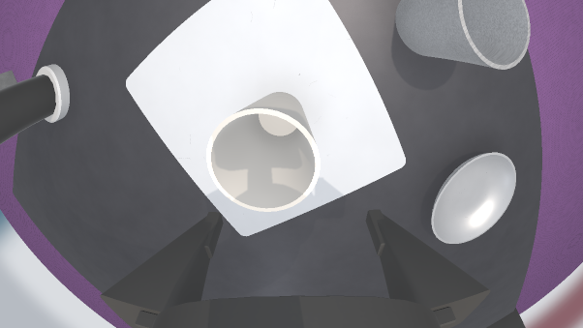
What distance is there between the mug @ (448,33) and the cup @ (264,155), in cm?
17
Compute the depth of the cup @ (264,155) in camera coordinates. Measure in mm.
210
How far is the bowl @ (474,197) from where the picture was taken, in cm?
27
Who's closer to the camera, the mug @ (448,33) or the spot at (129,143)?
mug @ (448,33)
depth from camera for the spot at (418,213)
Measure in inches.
11
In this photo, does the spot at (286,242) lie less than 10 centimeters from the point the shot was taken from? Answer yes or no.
no
